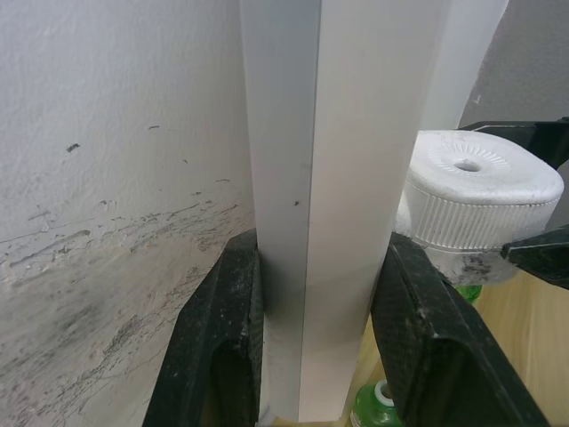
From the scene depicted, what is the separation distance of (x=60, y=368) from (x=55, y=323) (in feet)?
0.066

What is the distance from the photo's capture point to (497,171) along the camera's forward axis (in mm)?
114

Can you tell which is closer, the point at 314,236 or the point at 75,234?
the point at 314,236

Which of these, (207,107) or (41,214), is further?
(207,107)

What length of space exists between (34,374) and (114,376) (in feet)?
0.108

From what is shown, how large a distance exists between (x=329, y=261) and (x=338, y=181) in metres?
0.018

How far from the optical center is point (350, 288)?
77 mm

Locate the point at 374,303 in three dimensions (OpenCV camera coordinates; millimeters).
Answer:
(22, 21, 83)

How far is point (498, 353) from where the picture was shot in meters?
0.058

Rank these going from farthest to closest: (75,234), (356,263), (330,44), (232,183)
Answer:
(232,183) → (75,234) → (356,263) → (330,44)

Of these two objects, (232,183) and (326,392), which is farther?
(232,183)

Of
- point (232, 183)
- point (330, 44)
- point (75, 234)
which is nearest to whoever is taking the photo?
point (330, 44)

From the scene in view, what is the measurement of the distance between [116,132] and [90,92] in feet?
0.038

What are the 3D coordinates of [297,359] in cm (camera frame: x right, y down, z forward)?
(0.4, 4.0, 9.6)

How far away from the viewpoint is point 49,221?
0.287 ft

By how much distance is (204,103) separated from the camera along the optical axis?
0.107 m

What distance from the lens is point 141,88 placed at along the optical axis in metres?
0.089

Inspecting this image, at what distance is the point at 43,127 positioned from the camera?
0.248ft

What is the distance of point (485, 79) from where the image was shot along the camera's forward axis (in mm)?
635

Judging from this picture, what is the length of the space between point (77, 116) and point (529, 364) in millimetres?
468

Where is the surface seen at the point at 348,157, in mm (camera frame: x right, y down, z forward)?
(11, -9, 61)

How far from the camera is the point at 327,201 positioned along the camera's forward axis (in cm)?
6.5
